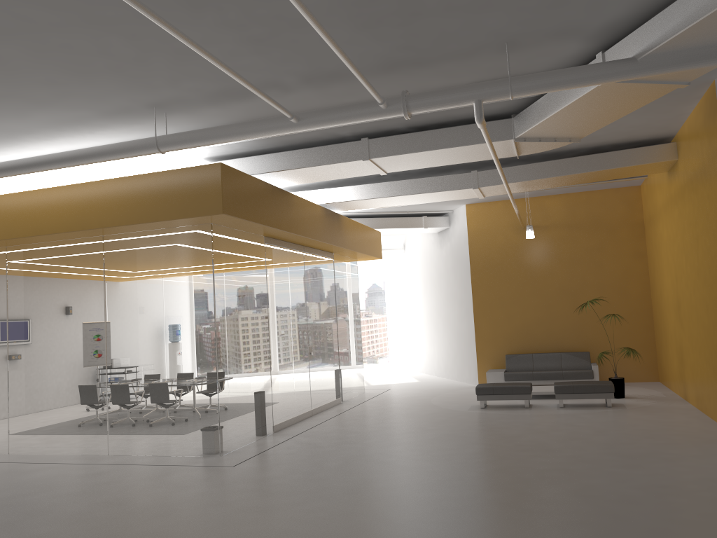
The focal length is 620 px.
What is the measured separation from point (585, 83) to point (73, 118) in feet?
19.8

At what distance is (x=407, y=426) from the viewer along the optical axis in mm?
10125

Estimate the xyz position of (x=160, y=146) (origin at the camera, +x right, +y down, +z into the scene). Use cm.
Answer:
(-240, -148, 752)

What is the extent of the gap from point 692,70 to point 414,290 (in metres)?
13.9

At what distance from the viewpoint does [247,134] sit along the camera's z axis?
283 inches

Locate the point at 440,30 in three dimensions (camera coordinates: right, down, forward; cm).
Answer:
(78, -228, 595)

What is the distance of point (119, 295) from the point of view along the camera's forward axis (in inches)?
366

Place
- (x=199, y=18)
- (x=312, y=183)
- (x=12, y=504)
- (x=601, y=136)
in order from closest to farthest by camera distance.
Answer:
1. (x=199, y=18)
2. (x=12, y=504)
3. (x=601, y=136)
4. (x=312, y=183)

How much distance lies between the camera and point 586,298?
14.6 m

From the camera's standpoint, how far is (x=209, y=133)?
7306 millimetres

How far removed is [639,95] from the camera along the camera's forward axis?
696 cm

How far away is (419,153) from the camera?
8.88 meters

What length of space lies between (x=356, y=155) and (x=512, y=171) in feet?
10.8

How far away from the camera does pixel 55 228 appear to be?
29.8 ft

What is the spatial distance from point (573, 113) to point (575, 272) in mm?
7904

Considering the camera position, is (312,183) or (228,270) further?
(312,183)

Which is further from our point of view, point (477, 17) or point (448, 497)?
point (448, 497)

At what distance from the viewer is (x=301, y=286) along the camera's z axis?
11922 mm

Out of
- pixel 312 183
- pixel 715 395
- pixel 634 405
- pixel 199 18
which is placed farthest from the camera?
pixel 312 183

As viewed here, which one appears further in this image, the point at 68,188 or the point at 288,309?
the point at 288,309

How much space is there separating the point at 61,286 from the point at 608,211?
1166cm

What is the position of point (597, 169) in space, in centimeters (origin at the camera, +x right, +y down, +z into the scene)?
(405, -169, 1053)

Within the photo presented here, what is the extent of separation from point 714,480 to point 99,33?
727 centimetres
